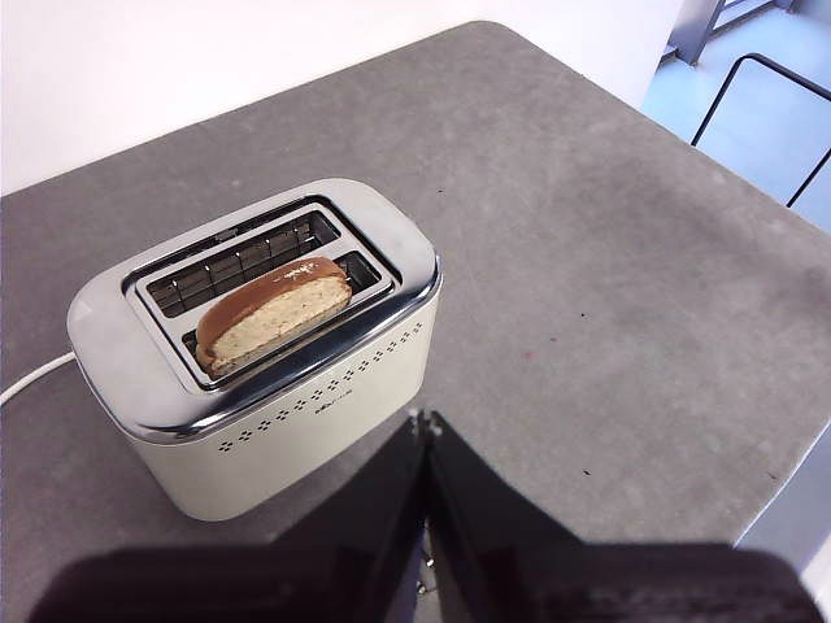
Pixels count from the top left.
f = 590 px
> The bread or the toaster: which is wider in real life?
the toaster
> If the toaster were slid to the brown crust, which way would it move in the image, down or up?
up
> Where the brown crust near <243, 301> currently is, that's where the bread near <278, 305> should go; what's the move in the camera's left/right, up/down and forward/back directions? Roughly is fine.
0.02 m to the left, 0.00 m up and 0.01 m back
